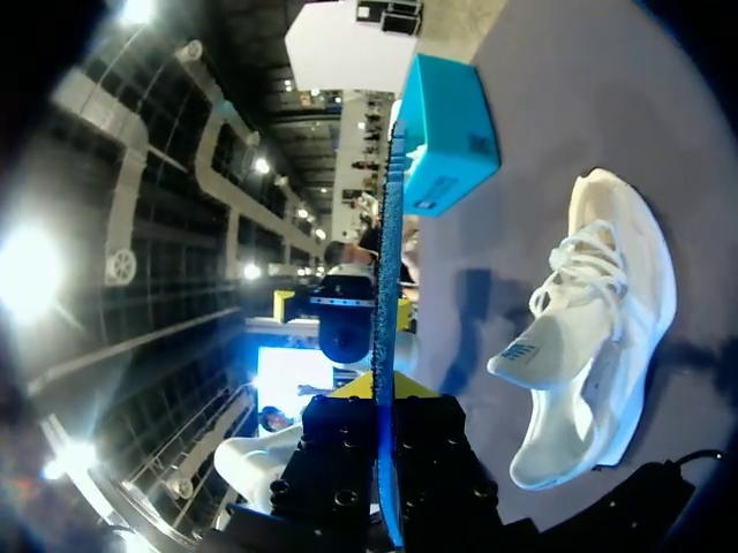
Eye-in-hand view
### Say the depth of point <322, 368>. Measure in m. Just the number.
1.82

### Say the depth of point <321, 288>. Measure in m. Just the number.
0.29

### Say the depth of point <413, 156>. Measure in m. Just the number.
0.52

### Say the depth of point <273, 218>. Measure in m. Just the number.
7.23

